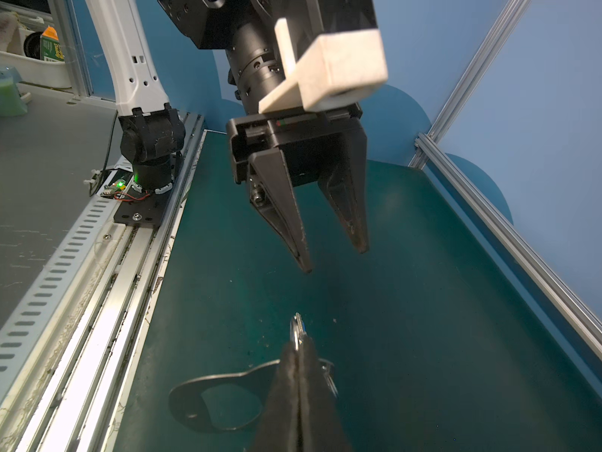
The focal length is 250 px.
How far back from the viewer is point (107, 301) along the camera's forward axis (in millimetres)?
333

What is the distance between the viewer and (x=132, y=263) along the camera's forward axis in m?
0.374

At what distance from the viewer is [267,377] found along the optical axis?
32.9 cm

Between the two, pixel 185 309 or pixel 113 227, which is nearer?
pixel 185 309

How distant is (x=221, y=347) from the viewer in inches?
13.21

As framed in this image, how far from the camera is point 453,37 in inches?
25.96

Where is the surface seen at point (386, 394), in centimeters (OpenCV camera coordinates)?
(11.4, 20.8, 35.9)

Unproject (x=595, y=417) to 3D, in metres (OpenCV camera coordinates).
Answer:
(0.448, 0.271, 0.425)

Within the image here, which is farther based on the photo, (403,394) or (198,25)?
(403,394)

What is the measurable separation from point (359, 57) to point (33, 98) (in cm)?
82.1

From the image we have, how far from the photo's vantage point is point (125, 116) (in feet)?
1.146

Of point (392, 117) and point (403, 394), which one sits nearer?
point (403, 394)

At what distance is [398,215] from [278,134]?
551 millimetres

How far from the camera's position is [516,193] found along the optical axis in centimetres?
60.7

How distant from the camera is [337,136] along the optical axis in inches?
7.20

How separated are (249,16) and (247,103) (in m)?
0.063

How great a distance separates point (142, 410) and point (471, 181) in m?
0.798
